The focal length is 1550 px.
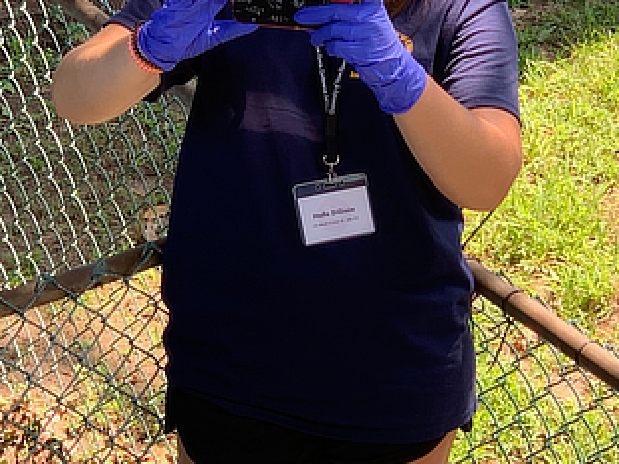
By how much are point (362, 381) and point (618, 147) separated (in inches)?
114

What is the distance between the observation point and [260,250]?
220cm

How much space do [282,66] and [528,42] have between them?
3411 mm

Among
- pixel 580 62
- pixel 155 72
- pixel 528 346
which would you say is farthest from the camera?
pixel 580 62

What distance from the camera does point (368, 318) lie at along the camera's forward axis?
7.27 ft

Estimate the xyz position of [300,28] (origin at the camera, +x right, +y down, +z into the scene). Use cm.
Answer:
(-1, -27, 204)

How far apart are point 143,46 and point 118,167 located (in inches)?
109

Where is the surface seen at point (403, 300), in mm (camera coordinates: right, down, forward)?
(135, 97, 2231)

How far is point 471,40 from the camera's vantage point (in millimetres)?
2197

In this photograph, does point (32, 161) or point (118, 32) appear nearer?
point (118, 32)

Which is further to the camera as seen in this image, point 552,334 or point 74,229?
point 74,229

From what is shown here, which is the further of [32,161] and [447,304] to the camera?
[32,161]

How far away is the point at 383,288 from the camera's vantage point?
2.22 meters

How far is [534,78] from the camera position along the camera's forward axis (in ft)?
17.3

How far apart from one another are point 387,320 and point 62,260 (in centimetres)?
203

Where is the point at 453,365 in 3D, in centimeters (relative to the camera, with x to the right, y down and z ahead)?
(21, 20, 229)

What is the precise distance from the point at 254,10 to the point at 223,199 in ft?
1.01

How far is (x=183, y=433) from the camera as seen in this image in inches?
91.3

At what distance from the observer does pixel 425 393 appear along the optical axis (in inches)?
88.8

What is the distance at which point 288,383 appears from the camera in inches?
87.4

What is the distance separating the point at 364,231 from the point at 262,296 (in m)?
0.17

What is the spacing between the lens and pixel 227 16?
219cm

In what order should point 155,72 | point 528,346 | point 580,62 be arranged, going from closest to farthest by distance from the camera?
point 155,72
point 528,346
point 580,62
